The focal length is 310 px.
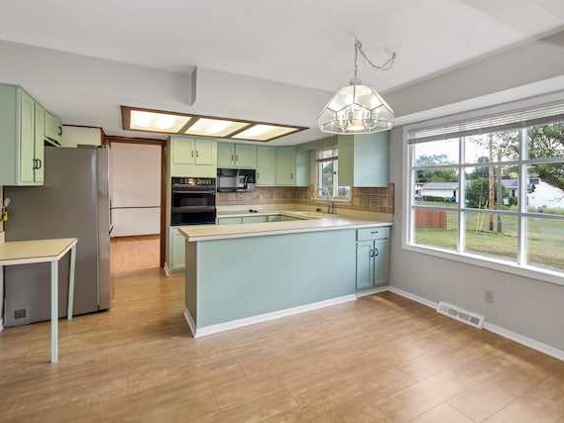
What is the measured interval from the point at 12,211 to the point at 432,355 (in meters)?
4.01

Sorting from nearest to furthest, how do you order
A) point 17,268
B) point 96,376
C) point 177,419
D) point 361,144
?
point 177,419 → point 96,376 → point 17,268 → point 361,144

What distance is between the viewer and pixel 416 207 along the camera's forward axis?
12.4ft

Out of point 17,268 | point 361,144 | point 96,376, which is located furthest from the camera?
point 361,144

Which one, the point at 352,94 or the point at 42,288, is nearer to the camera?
the point at 352,94

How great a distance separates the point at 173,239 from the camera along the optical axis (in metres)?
4.68

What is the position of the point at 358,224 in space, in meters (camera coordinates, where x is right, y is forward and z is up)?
(0.93, 3.77, -0.16)

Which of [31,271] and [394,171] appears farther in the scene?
[394,171]

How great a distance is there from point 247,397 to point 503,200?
9.26 ft

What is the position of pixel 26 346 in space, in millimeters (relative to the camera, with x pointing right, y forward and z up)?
(-2127, 2683, -1124)

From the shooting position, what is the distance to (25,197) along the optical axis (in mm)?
3120

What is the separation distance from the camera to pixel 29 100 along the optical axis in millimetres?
2719

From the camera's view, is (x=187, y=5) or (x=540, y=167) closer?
(x=187, y=5)

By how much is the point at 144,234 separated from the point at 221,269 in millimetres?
5886

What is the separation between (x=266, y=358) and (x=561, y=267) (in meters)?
2.53

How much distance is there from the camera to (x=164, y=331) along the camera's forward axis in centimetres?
297

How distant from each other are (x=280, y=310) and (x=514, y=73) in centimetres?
289

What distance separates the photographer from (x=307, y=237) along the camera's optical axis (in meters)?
3.42

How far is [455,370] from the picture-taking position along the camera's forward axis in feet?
7.50

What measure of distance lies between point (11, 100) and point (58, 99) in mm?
411

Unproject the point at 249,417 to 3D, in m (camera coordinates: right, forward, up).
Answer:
(-0.19, 1.86, -1.22)

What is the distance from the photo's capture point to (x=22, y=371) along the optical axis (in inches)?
91.2

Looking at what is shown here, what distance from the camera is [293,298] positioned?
3357 mm
